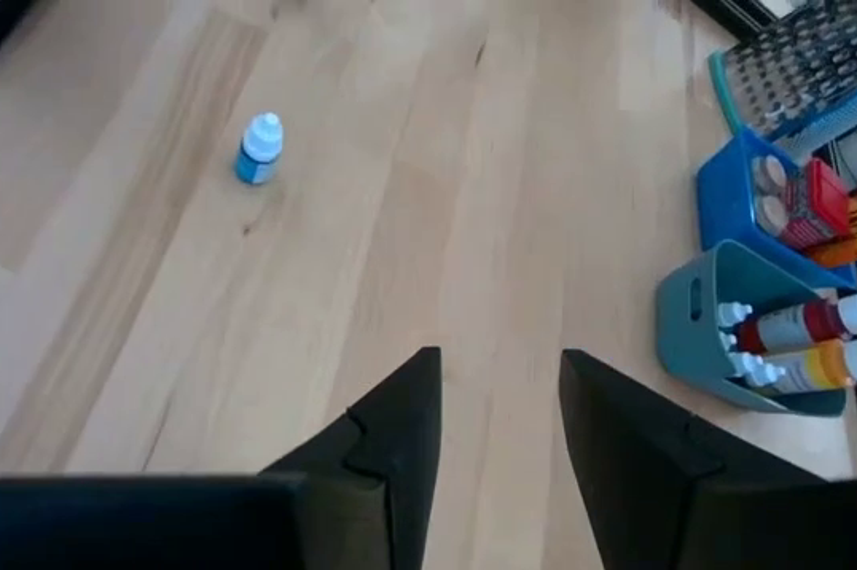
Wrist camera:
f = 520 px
Operator: Laying a cloth over one half of the frame, right or left, which half leaves the red-capped bottle @ (819,320) uncovered?
Robot: left
Operator: Stretching a string straight from the camera to each, which of the small blue bottle @ (263,134) or the red-capped bottle @ (819,320) needs more string?
Robot: the red-capped bottle
Operator: To stack the red-capped bottle @ (819,320) on top of the small blue bottle @ (263,134), which way across the picture must the red-capped bottle @ (819,320) be moved, left or right?
Robot: left
Operator: Where would you grab the small blue bottle @ (263,134), its right or left side, to pull it out toward the nearest side edge of the image?
Robot: left
